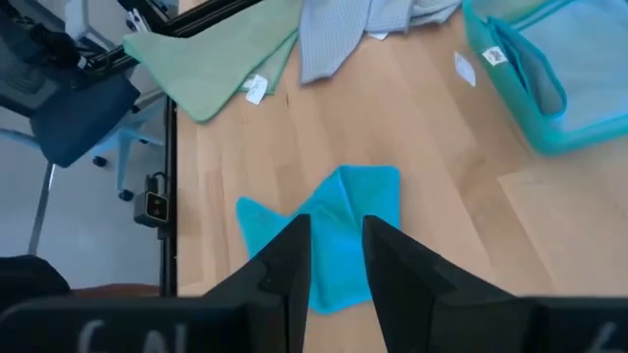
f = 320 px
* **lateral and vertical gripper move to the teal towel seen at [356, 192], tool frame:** 5.0 cm to the right, 11.9 cm down
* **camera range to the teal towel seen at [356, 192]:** 44.0 cm
